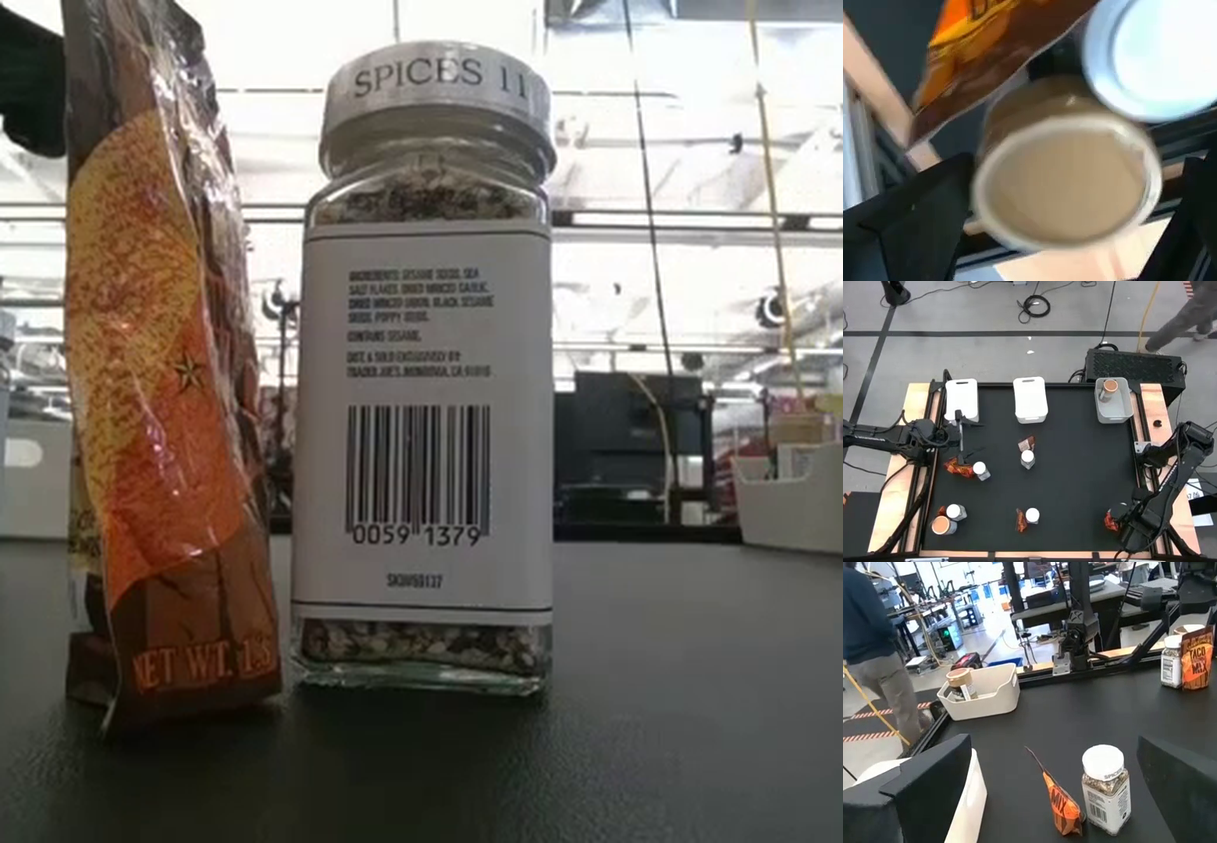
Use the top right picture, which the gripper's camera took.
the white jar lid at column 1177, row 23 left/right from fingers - Right 0.02 m.
